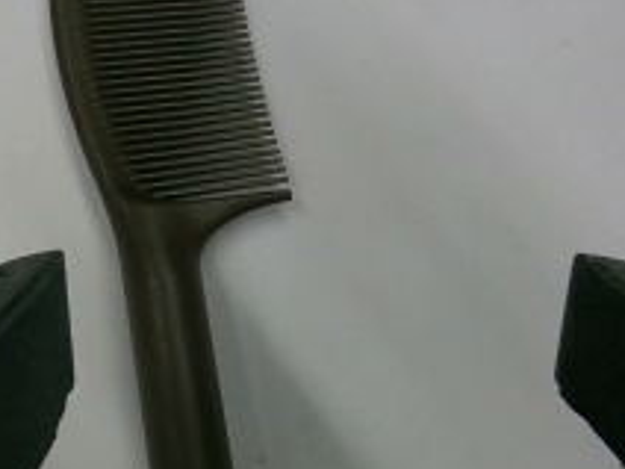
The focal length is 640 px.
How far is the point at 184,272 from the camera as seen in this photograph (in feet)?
0.508

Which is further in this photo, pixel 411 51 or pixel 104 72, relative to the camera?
pixel 411 51

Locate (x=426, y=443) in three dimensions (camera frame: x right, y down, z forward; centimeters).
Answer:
(2.8, 5.3, 16.5)

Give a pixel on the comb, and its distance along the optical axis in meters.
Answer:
[172,84], 0.168 meters

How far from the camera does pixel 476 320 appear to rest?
17.3cm

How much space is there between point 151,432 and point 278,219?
6.2 cm

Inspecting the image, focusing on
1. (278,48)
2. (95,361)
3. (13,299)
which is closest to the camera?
(13,299)

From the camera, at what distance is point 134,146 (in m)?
0.161

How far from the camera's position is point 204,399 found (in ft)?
0.493

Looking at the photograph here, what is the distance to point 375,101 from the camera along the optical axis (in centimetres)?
18.1

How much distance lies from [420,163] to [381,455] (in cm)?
7.8

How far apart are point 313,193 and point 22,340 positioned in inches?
4.12

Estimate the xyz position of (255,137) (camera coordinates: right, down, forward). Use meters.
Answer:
(-0.016, -0.026, 0.171)

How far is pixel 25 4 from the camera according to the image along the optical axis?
0.170 metres

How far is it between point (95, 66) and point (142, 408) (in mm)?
88

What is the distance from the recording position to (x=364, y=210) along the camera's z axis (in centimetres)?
17.4

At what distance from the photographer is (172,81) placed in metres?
0.169

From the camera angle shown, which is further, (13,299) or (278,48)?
(278,48)
